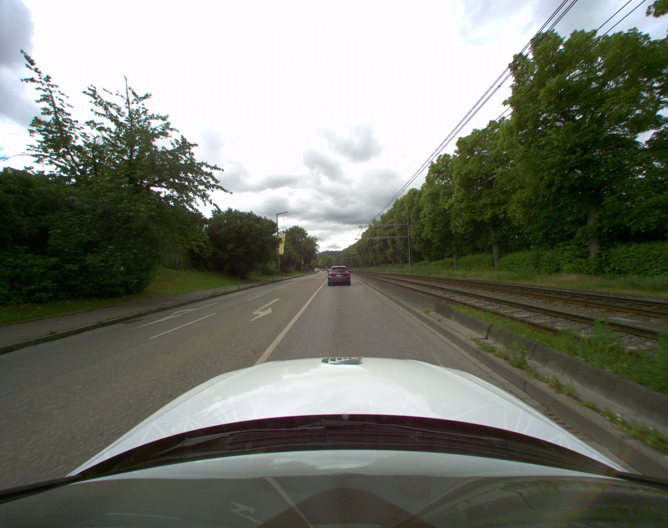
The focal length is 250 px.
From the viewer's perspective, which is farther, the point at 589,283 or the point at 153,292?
the point at 153,292

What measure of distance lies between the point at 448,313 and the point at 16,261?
14572 mm

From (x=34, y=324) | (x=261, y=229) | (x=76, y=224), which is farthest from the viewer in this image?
(x=261, y=229)

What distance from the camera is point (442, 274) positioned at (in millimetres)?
25310

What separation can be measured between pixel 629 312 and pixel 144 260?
18807mm

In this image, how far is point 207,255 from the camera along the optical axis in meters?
24.4

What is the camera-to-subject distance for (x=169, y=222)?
40.2 ft

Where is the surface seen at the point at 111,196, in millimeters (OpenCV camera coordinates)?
(-9660, -2754, 10629)

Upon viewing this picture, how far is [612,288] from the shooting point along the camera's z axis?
32.4 feet

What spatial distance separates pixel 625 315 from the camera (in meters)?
6.32

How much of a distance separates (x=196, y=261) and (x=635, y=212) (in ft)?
98.8

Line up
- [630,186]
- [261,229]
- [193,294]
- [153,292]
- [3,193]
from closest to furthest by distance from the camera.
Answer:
[3,193] → [630,186] → [153,292] → [193,294] → [261,229]

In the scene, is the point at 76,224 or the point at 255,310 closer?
the point at 255,310

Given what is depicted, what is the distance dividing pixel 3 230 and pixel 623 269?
85.5ft

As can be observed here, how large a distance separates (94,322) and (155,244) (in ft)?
23.2

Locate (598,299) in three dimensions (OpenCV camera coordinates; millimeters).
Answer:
(9143, 1302, 8784)

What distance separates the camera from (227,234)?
26.6 metres

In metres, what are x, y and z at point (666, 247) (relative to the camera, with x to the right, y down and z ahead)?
(13.57, -0.62, 10.36)

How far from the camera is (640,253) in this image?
11.2m

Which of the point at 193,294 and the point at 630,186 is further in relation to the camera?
the point at 193,294

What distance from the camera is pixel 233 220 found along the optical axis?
26968 mm

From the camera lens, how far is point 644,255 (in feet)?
36.2

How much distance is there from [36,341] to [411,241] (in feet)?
136
